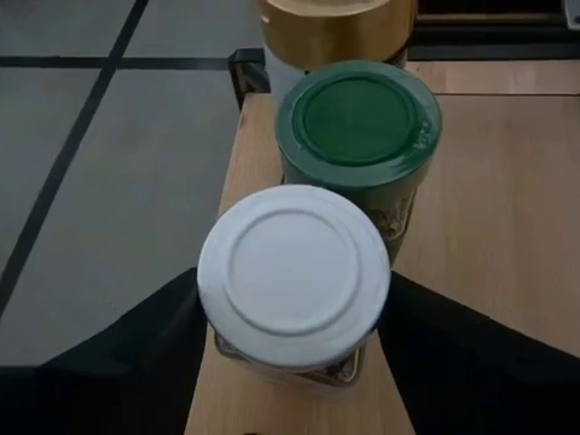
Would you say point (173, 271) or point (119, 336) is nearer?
point (119, 336)

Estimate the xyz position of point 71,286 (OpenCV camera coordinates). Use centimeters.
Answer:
(-71.0, 22.6, 120.9)

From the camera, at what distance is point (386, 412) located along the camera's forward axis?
16.9 centimetres

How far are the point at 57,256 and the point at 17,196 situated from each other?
1.134 ft

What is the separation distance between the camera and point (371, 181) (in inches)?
4.17

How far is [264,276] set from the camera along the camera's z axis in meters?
0.090

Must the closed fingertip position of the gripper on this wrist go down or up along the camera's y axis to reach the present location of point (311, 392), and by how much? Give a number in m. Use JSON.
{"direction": "down", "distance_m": 0.058}

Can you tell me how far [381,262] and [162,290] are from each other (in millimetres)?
50

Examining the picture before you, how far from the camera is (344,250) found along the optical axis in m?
0.091

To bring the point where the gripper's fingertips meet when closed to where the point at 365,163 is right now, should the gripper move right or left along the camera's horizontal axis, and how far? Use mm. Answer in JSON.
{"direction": "right", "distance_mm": 20}

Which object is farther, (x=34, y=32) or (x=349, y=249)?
(x=34, y=32)

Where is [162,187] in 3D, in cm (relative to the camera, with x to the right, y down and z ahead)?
(-45.5, -10.5, 136.0)

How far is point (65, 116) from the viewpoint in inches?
61.33

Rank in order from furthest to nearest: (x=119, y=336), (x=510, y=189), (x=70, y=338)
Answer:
(x=70, y=338) > (x=510, y=189) > (x=119, y=336)

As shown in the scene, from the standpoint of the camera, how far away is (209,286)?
0.091 meters

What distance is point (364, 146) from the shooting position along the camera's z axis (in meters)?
0.109

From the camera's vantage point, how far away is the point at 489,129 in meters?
0.231

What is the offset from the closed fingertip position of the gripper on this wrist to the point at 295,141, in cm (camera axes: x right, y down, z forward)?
(0.1, -4.2, 0.2)

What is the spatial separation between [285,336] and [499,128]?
20.3 centimetres

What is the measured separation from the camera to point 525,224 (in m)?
0.204

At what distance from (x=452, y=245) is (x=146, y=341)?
173 mm

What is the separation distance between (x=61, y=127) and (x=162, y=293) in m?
1.753

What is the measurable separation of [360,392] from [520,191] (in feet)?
0.432

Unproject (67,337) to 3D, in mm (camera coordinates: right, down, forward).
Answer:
(-681, 368, 1131)

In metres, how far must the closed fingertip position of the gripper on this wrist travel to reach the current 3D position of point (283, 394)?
0.090

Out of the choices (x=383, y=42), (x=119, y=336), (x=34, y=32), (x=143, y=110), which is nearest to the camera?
(x=119, y=336)

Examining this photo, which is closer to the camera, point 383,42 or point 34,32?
point 383,42
